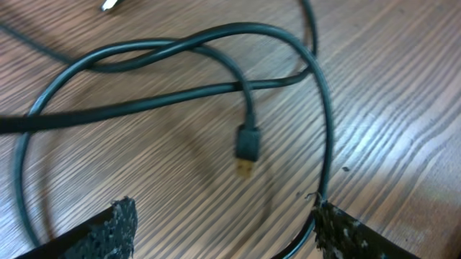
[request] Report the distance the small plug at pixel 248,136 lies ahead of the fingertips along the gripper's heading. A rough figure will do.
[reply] 8 cm
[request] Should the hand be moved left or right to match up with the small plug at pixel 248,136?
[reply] right
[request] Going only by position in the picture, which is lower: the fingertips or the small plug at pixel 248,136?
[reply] the fingertips
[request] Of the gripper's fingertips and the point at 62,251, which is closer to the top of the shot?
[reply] the gripper's fingertips
